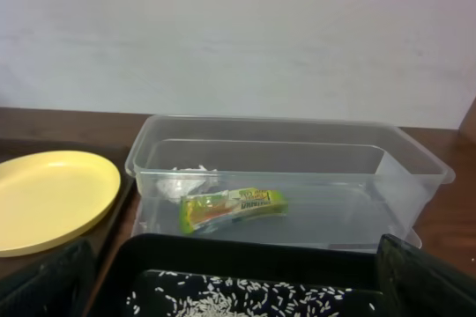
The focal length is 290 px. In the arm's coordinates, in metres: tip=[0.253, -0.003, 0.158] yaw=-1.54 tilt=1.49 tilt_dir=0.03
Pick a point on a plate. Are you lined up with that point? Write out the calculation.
Plate: at (34, 201)
Spot straight below the gripper: below the picture
Error right in the picture ≈ -0.236 m
Error up in the picture ≈ 0.212 m
Picture right, in the arm's axes = (cos(yaw), sin(yaw)) = (cos(-1.54), sin(-1.54)) = (0.031, -1.000)
Picture up, in the arm's axes = (-sin(yaw), cos(yaw)) = (1.000, 0.031)
Move = error right × picture right + error up × picture up = -0.236 × (0.031, -1.000) + 0.212 × (1.000, 0.031) = (0.205, 0.243) m
Goal = tip + move = (0.253, -0.003) + (0.205, 0.243) = (0.458, 0.240) m
Distance to move = √(0.205² + 0.243²) = 0.318 m
Lined up (within 0.02 m)? 0.318 ≥ 0.02, so no
